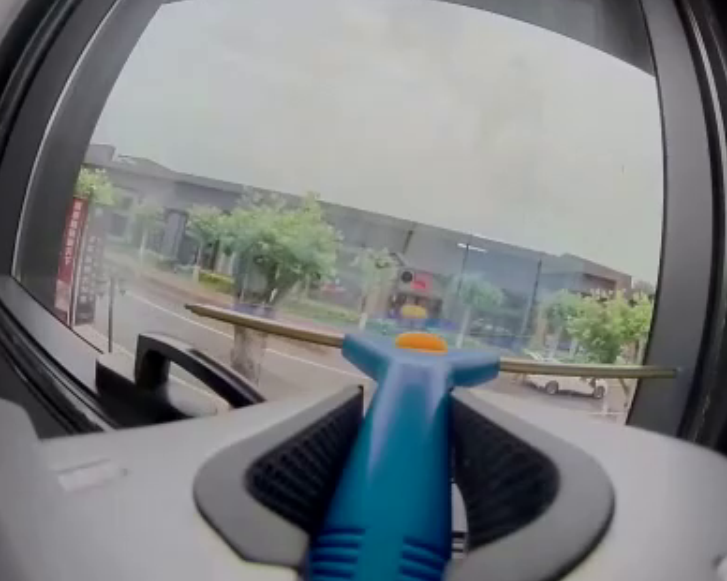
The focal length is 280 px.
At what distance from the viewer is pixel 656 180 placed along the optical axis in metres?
0.163

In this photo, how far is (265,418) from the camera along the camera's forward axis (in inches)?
3.01

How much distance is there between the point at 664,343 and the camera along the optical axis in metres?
0.149

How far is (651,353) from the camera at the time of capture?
160 mm

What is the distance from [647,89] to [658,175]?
106 mm

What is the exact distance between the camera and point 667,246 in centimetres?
15.4

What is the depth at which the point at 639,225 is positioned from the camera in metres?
0.173

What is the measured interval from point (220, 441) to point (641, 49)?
0.459m

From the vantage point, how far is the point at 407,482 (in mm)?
74

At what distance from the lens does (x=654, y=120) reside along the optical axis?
15.7 centimetres

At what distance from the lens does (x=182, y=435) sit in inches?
2.42

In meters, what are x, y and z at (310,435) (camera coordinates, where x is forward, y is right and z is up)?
(0.077, -0.016, -0.041)

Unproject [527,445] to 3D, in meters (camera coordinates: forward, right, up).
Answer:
(0.059, 0.038, -0.039)

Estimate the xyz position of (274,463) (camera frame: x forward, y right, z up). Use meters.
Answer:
(0.065, -0.022, -0.042)
